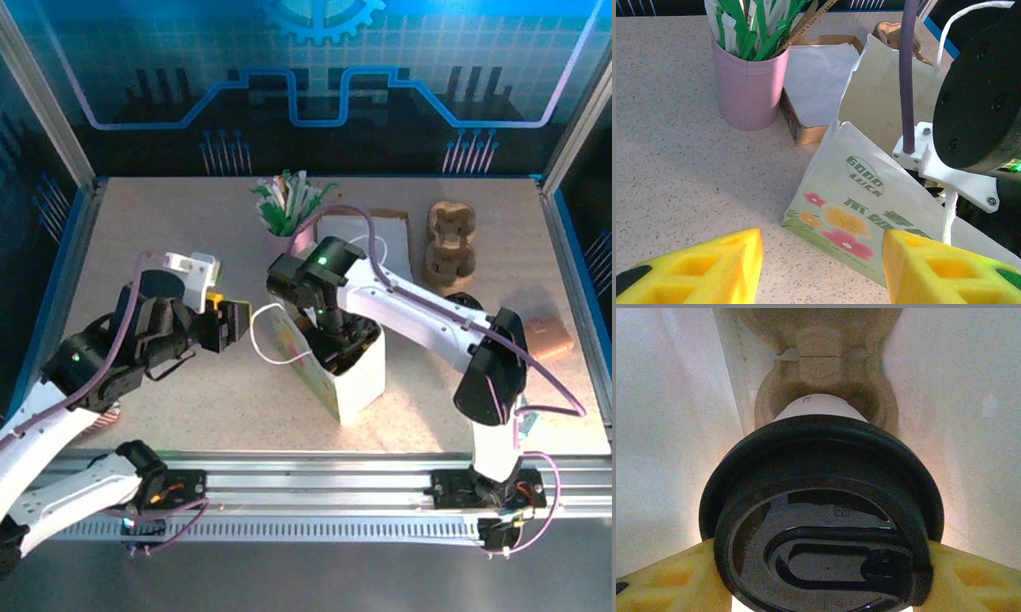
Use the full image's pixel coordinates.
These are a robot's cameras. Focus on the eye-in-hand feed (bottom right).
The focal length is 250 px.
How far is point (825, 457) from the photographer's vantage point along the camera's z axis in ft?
0.236

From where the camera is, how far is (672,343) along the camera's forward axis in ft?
0.609

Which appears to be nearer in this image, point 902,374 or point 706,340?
point 706,340

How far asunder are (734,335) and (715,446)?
102 millimetres

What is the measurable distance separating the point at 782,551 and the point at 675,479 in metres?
0.219

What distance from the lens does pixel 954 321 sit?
0.197 meters

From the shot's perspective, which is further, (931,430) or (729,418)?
(931,430)

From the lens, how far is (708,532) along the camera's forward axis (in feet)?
0.294

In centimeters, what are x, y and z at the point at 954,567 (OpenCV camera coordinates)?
(3.8, 3.0, 6.9)

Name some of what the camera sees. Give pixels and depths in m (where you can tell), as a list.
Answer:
- brown cardboard carrier [825, 361]
- white coffee cup [813, 405]
- black lid [825, 530]: 0.074 m

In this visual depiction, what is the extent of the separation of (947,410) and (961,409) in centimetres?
1.4

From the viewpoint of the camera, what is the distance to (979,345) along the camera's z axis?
0.686 feet

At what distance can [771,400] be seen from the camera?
0.586 feet

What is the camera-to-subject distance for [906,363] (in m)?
0.210

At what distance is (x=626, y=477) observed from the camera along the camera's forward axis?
0.796 feet

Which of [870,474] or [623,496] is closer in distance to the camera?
[870,474]

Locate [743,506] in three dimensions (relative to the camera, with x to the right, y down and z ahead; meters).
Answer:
(-0.021, 0.012, 0.069)

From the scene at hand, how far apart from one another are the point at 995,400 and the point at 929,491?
216mm
